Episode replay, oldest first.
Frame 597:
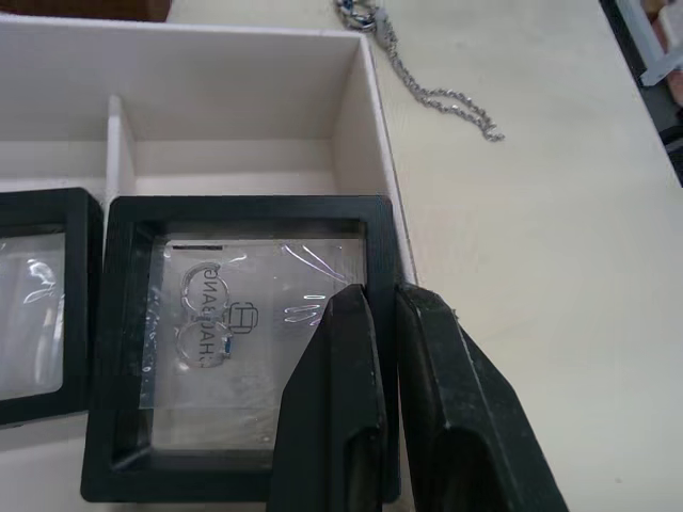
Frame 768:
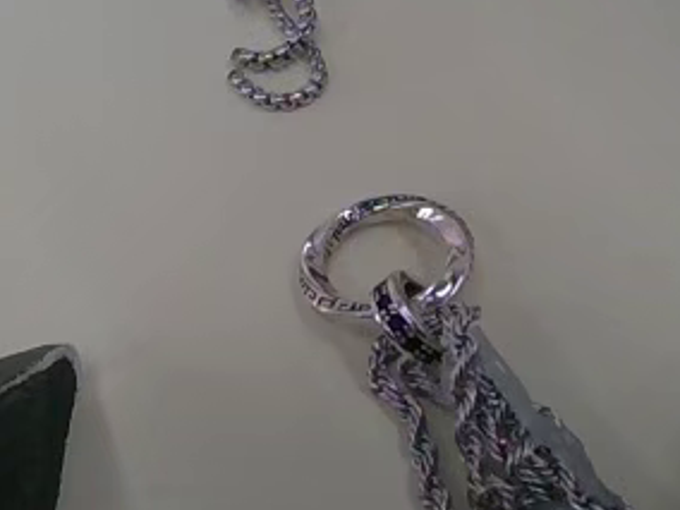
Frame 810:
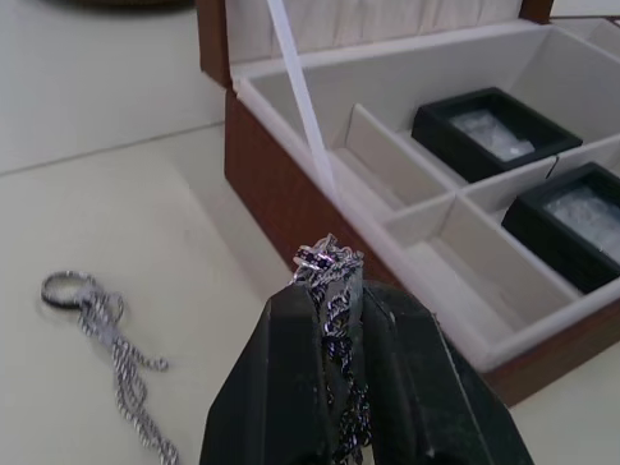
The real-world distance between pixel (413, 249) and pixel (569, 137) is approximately 132 mm.
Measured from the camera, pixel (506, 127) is 316 mm away.
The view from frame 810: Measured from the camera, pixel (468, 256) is 238 mm away.
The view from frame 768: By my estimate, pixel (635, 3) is 143 mm from the camera.
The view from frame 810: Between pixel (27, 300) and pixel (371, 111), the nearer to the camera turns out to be pixel (27, 300).
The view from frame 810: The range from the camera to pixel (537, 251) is 253 mm.
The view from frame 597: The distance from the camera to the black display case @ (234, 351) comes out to 104 mm.
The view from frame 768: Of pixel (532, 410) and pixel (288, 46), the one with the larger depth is pixel (288, 46).
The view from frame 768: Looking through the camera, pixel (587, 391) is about 102 mm away.
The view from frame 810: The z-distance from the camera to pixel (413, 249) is 239 mm.
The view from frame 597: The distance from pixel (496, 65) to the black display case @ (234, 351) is 203 mm.
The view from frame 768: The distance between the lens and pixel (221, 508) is 97 mm.
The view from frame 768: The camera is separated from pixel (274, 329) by 108 mm.
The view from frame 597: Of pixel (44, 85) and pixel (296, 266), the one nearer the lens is pixel (296, 266).
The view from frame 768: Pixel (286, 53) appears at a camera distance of 133 mm.
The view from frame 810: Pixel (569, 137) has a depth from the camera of 297 mm.
